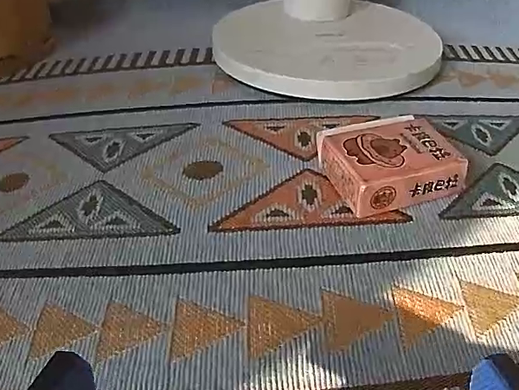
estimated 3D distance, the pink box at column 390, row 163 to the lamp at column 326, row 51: 127 millimetres
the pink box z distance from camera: 224 millimetres
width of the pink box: 62 millimetres
